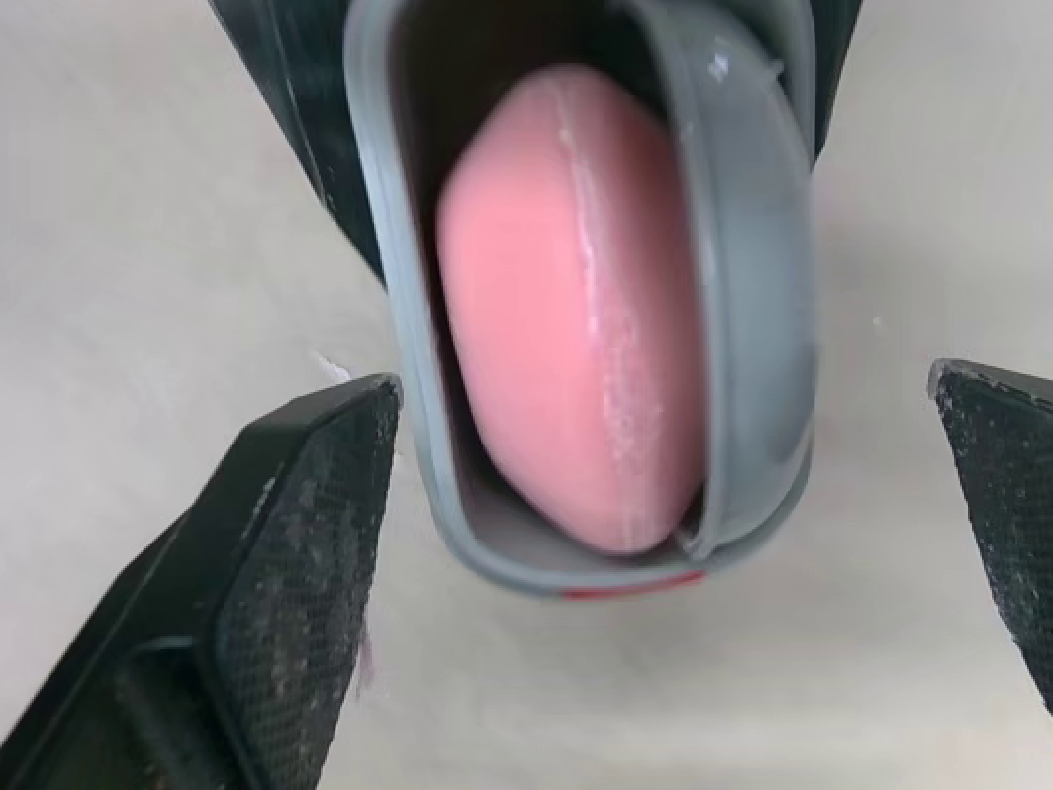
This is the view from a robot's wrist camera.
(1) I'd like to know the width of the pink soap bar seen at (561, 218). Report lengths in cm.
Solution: ~2.6 centimetres
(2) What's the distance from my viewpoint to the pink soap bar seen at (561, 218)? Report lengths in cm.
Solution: ~6.9 centimetres
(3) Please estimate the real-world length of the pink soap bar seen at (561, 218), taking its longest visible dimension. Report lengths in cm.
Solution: ~5.0 centimetres
